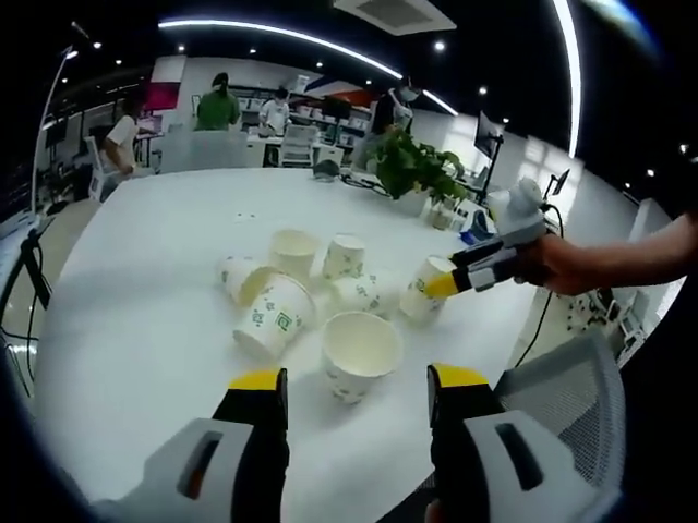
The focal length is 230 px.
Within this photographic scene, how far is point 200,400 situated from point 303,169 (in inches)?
46.98

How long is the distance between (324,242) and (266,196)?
321mm

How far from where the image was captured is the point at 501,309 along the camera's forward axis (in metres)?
0.45

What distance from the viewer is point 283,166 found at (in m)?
2.66

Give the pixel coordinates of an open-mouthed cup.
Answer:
(359, 354)

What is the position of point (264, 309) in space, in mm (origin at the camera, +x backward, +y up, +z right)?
(-227, -51, -95)

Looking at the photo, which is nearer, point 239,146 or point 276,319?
point 276,319

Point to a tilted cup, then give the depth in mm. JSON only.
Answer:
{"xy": [418, 290], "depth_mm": 329}

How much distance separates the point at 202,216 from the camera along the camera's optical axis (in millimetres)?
481

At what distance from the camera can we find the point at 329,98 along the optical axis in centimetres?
321.0

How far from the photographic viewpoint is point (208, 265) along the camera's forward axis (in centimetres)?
34.5

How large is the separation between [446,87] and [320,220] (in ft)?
18.07

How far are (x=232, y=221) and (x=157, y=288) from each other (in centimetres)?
27.0

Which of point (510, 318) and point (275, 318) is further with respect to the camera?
point (510, 318)

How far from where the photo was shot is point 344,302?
0.985ft

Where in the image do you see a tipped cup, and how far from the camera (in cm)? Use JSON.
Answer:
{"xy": [268, 316], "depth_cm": 22.4}

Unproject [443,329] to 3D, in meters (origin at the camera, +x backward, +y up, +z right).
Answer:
(-0.357, -0.115, 0.150)

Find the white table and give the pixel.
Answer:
(131, 327)

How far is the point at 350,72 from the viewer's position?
13.577 feet

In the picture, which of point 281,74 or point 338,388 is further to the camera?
point 281,74

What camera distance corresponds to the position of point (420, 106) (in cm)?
508.4

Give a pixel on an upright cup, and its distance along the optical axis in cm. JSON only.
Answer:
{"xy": [295, 254], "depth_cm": 29.3}
